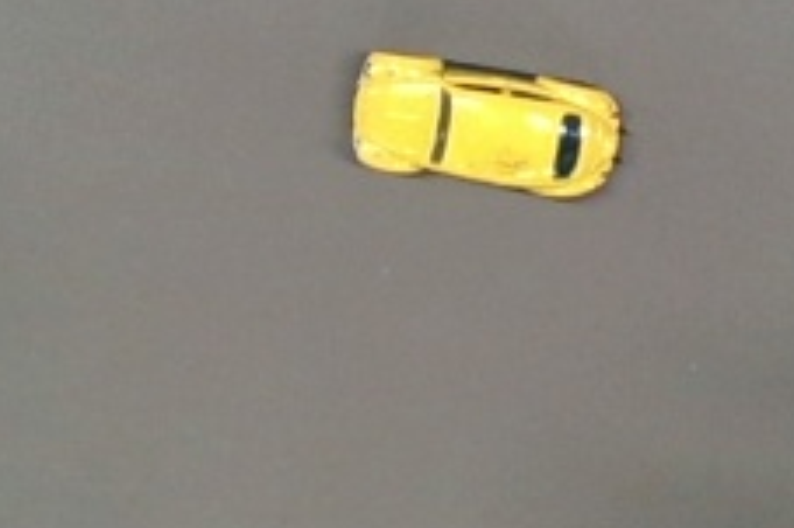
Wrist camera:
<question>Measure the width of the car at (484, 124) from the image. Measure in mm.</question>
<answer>It's about 44 mm across.</answer>
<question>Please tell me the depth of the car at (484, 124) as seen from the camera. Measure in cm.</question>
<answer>The car at (484, 124) sits about 52.0 cm away.</answer>
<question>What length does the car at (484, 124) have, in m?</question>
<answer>Probably 0.104 m.</answer>
